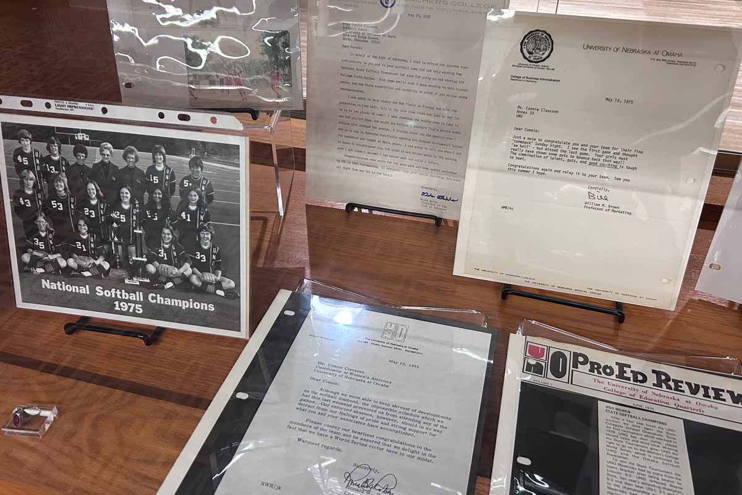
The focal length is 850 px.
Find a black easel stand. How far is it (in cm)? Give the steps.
Pixel: (566, 302)
Endpoints: (502, 289), (626, 316)
Apparent size = √((626 − 502)² + (316 − 289)²) = 127 px
Physical size ≈ 12.0 cm
Distance = focal length × physical size / apparent size = 850 × 12.0 / 127 = 80.3 cm
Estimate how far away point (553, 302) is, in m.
0.82
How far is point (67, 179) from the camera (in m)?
0.75
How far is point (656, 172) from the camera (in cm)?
75.8
